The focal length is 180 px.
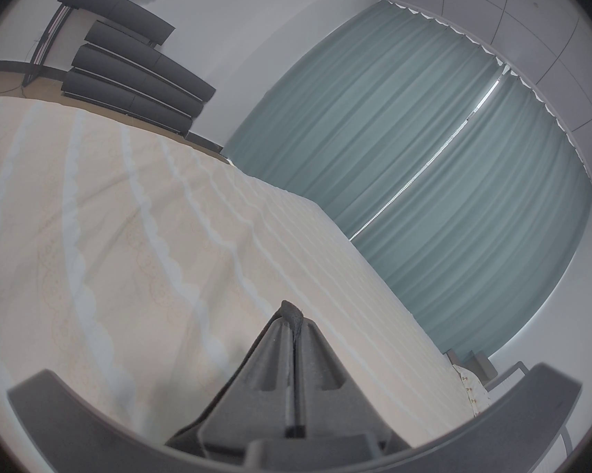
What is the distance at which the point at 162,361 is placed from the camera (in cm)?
8.3

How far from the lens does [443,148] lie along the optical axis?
1.007 m

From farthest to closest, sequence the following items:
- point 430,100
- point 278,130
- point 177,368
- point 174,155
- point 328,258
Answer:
1. point 278,130
2. point 430,100
3. point 328,258
4. point 174,155
5. point 177,368

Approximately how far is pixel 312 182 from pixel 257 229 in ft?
4.267

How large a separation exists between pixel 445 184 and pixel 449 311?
98.1 centimetres

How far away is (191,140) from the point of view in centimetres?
152.2

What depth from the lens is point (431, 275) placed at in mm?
1134

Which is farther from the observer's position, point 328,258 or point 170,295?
point 328,258

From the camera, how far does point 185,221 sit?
190 mm

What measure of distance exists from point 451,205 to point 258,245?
1.434 metres

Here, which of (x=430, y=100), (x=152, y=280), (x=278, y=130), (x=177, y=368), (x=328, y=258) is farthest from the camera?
(x=278, y=130)

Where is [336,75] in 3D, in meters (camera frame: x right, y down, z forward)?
(0.381, -1.518, 1.289)

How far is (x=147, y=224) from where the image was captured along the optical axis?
0.144 meters

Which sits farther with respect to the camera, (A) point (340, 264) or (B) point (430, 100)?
(B) point (430, 100)

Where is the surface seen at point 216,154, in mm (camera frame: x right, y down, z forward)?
(-847, -875, 1701)

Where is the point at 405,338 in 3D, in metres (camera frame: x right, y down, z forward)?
(0.348, 0.330, 0.473)

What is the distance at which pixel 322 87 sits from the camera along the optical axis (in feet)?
4.480

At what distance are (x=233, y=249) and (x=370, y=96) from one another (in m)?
1.713

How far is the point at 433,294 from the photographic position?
1131 millimetres

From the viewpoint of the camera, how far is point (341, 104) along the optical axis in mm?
1322

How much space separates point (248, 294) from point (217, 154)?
1.968 m

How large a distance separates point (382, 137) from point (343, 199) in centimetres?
59.8

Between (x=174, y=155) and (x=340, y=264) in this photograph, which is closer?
(x=174, y=155)
